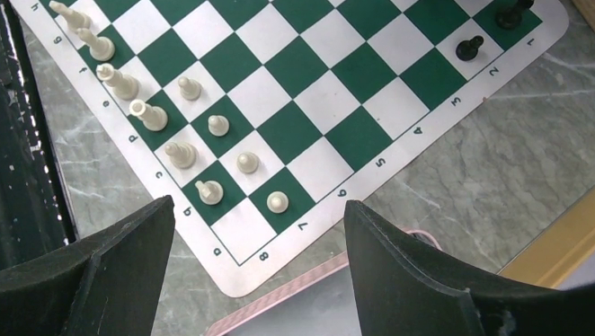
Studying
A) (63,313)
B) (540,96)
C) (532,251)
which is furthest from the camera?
(540,96)

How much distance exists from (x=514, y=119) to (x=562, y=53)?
0.064 metres

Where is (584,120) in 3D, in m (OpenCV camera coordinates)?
(0.212, -0.035, 0.300)

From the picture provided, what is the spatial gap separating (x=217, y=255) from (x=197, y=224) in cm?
2.8

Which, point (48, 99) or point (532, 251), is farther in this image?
point (48, 99)

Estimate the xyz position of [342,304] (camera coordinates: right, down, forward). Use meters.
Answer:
(0.032, 0.098, 0.285)

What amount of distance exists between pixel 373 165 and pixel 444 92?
0.078 metres

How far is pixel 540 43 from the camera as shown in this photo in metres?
0.305

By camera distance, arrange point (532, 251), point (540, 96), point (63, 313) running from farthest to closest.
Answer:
point (540, 96) > point (532, 251) > point (63, 313)

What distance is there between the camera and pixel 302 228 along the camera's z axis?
0.957 ft

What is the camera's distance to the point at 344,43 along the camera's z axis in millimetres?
307

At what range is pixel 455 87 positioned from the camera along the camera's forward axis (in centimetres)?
30.2

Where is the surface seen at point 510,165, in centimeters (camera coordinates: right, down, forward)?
(15.6, -0.2, 29.6)

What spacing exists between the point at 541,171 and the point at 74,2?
1.298ft

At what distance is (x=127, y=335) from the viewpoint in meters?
0.101

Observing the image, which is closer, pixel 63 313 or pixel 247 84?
pixel 63 313

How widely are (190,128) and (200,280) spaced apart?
0.116 metres

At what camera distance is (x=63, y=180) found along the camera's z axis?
0.989 feet

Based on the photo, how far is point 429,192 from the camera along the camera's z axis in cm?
29.5

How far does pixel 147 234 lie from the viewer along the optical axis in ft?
0.381

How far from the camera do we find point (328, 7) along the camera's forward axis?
31.0 cm

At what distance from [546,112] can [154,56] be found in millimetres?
306

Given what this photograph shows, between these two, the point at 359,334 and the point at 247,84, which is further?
the point at 247,84
